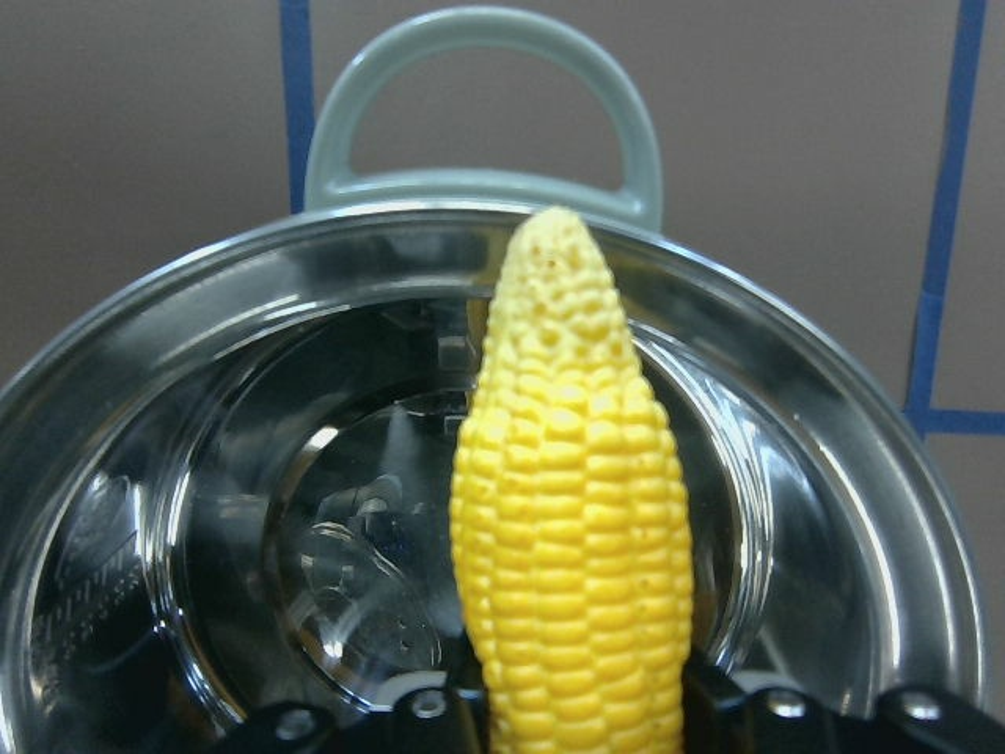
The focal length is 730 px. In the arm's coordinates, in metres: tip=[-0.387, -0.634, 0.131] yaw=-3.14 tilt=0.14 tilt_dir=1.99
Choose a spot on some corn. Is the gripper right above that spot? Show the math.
Corn: at (570, 534)
Going straight down, the gripper lands at: (519, 451)
Error right in the image: about -0.004 m
Error up in the image: about 0.044 m (measured in the arm's xy plane; from this camera angle, the point appears below the landing spot)
Image right, in the arm's axes = (cos(yaw), sin(yaw)) = (cos(-3.14), sin(-3.14)) = (-1.000, -0.002)
Image up, in the arm's axes = (-sin(yaw), cos(yaw)) = (0.002, -1.000)
Move = error right * image right + error up * image up = -0.004 * (-1.000, -0.002) + 0.044 * (0.002, -1.000) = (0.004, -0.044) m
New position = tip + move = (-0.387, -0.634) + (0.004, -0.044) = (-0.383, -0.678) m
Length of the move = sqrt(0.004^2 + (-0.044)^2) = 0.044 m
Lined up (within 0.02 m)? 0.044 >= 0.02, so no
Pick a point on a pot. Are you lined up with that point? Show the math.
Pot: at (228, 446)
Going straight down, the gripper lands at: (519, 451)
Error right in the image: about -0.096 m
Error up in the image: about 0.020 m
Image right, in the arm's axes = (cos(yaw), sin(yaw)) = (cos(-3.14), sin(-3.14)) = (-1.000, -0.002)
Image up, in the arm's axes = (-sin(yaw), cos(yaw)) = (0.002, -1.000)
Move = error right * image right + error up * image up = -0.096 * (-1.000, -0.002) + 0.020 * (0.002, -1.000) = (0.096, -0.020) m
New position = tip + move = (-0.387, -0.634) + (0.096, -0.020) = (-0.291, -0.654) m
Length of the move = sqrt(0.096^2 + (-0.020)^2) = 0.098 m
Lined up (within 0.02 m)? 0.098 >= 0.02, so no
